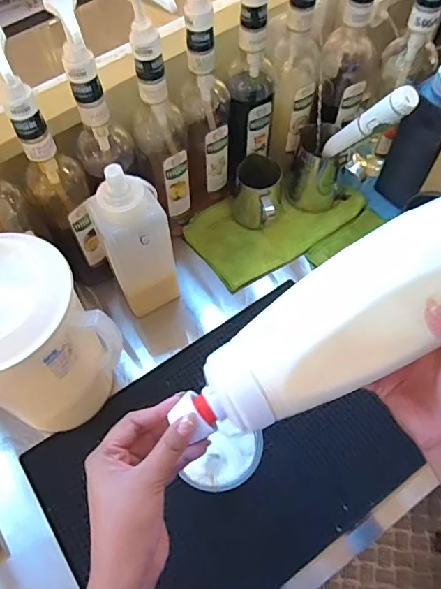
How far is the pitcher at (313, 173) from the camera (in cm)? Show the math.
Edges: (315, 123), (311, 213)
Real size ≈ 14.0 cm
Apparent size = √((315 - 311)² + (213 - 123)²) = 90 px
Focal length ≈ 460 px
Distance = focal length · real size / apparent size = 460 · 14.0 / 90 = 71.6 cm
